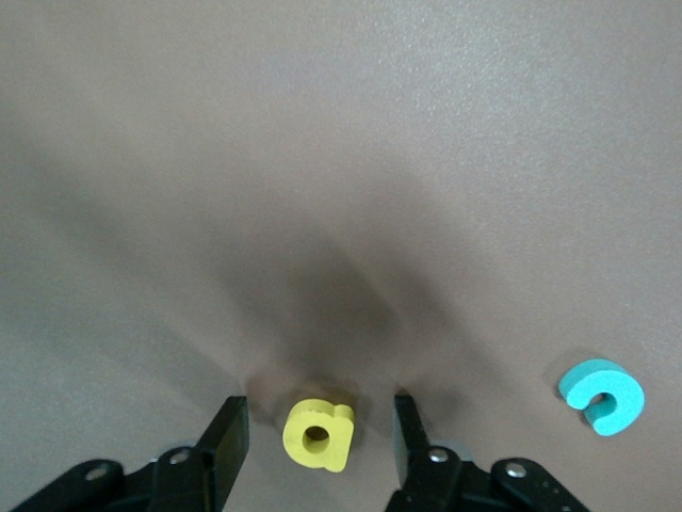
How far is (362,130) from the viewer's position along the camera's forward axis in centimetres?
12.8

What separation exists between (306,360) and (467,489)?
2.60 inches

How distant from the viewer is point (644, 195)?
126mm

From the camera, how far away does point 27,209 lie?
0.143 metres

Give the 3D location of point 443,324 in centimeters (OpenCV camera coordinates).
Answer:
(3.4, 2.2, 14.1)

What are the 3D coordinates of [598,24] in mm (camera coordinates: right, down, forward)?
(72, -67, 116)

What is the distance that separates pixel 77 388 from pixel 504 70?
18.8 centimetres

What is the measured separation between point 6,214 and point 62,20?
68mm

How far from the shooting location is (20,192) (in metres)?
0.141

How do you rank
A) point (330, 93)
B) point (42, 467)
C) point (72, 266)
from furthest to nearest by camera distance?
point (42, 467) > point (72, 266) > point (330, 93)

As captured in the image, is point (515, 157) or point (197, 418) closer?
point (515, 157)

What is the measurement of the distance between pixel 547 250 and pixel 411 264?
0.142 ft

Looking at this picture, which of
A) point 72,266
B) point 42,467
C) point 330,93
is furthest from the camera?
point 42,467

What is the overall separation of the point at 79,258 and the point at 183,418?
71mm

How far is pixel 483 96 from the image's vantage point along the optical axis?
4.82 inches

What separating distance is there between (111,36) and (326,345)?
0.395 ft

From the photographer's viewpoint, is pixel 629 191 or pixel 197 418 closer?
pixel 629 191

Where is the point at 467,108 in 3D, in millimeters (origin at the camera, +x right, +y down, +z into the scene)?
(37, -46, 124)

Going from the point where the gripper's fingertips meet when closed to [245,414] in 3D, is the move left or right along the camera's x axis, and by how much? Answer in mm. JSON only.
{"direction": "left", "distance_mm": 27}

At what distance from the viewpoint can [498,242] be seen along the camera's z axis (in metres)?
0.133

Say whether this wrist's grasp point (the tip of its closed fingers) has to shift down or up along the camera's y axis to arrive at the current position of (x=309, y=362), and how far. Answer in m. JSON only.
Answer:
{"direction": "up", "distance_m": 0.026}

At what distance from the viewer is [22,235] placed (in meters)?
0.145

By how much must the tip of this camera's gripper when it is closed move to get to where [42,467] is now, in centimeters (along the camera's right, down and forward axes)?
(-11.5, 2.4, 0.6)

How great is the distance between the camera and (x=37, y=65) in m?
0.130

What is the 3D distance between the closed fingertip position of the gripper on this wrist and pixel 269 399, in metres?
0.023

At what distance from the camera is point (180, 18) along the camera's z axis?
124 millimetres

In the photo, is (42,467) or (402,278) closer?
(402,278)
